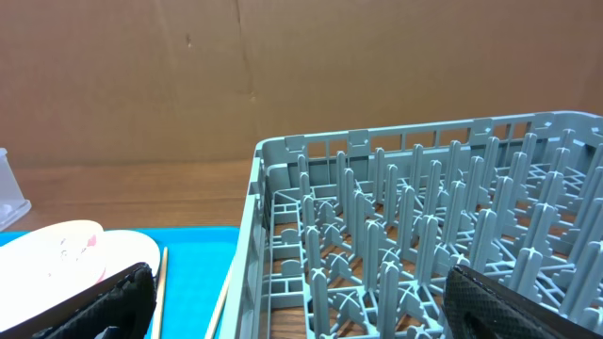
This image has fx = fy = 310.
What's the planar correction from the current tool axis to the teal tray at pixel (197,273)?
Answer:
Left by 4.7 in / down by 7.3 in
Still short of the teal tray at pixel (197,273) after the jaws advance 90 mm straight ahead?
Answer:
Yep
